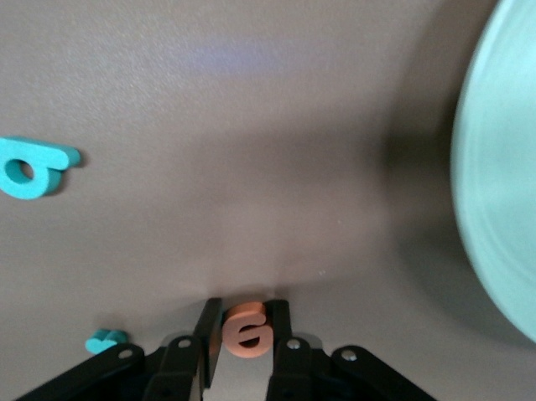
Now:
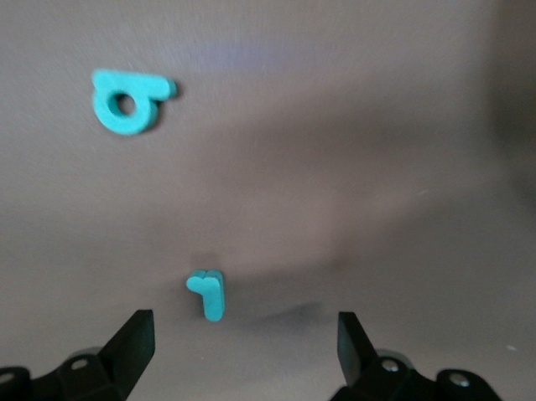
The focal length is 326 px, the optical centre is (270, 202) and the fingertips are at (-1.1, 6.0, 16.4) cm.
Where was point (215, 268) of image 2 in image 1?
[119, 328]
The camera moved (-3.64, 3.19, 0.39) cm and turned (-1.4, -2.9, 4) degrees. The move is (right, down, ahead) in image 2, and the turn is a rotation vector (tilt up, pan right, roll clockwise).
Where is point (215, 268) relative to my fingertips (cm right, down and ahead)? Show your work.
In image 1: (119, 328)
Lens distortion: small
Without the rotation = (119, 328) rotated by (1.4, 2.9, -4) degrees = (148, 326)
Parallax in x = 148 - 215 = -67 px
Pixels from centre = 148 - 270 = -122 px
Depth = (focal length * move right - pixels from centre * move ahead) / parallax = (326 * (-3.64) - (-122) * 0.39) / (-67) = (-1186.64 - (-47.58)) / (-67) = -1139.06 / (-67) = 17.0 cm
Right of the camera = (x - centre x) * depth / focal length = (215 - 270) * 17.0 / 326 = -2.9 cm
Down from the camera = (y - centre y) * depth / focal length = (268 - 202) * 17.0 / 326 = 3.4 cm
Offset = (right, down, depth) - fingertips = (-2.9, 3.4, 17.0) - (-1.1, 6.0, 16.4) = (-1.8, -2.6, 0.6) cm
Between the fingers? no
